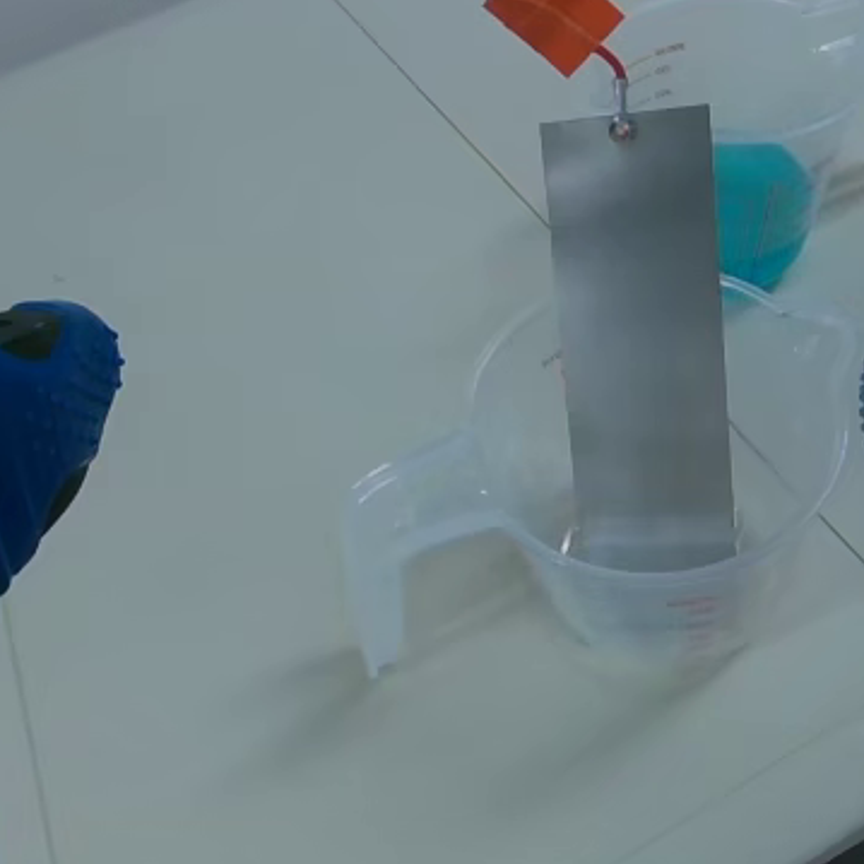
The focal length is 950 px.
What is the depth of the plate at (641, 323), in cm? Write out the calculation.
True size ≈ 4.5 cm
Edge pixels: (558, 346), (724, 334)
Size in the image = √((724 - 558)² + (346 - 334)²) = 166 px
Distance from the camera = focal length · true size / size in the image = 950 · 4.5 / 166 = 25.8 cm
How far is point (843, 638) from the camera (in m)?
0.276
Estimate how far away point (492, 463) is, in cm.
33.1
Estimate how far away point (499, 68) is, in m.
0.485
